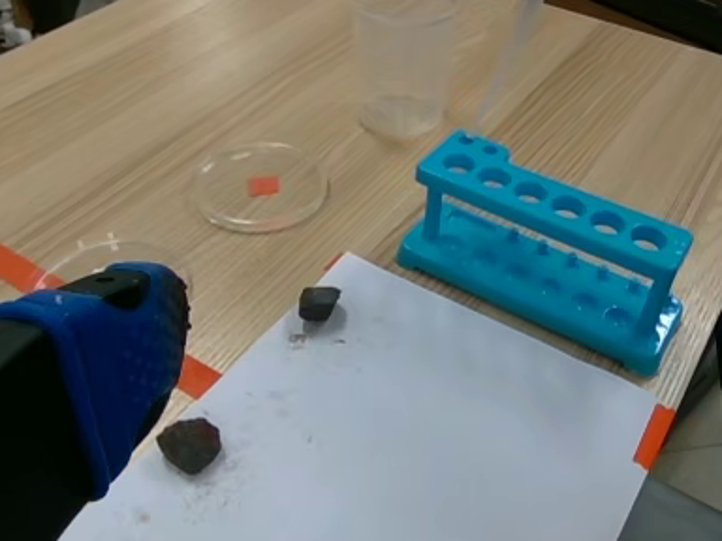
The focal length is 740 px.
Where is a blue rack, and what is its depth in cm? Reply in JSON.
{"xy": [623, 312], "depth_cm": 42.0}
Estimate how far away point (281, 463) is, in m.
0.356
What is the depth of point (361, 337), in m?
0.414
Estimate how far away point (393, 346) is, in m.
0.411
